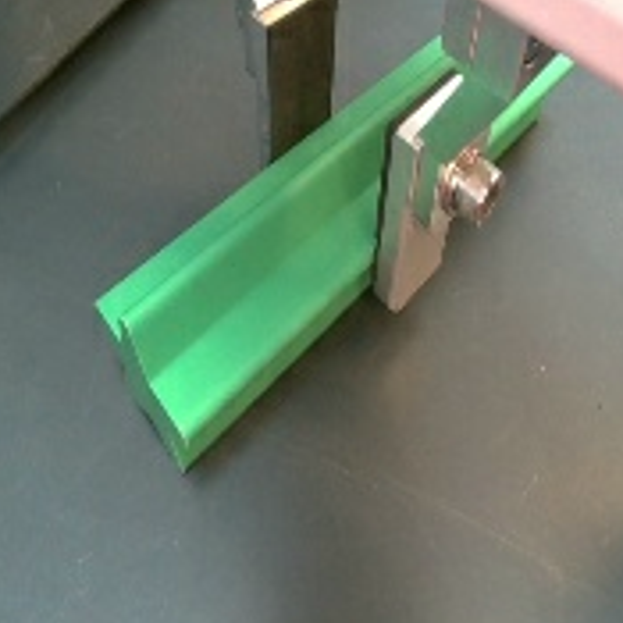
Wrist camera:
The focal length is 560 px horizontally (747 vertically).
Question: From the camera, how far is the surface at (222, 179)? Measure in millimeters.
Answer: 174 millimeters

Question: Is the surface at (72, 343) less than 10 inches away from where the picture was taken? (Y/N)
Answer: Y

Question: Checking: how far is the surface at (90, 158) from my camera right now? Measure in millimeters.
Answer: 176 millimeters

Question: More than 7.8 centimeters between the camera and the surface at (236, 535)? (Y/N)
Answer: Y

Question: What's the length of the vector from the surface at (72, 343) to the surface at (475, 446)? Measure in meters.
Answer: 0.103 meters

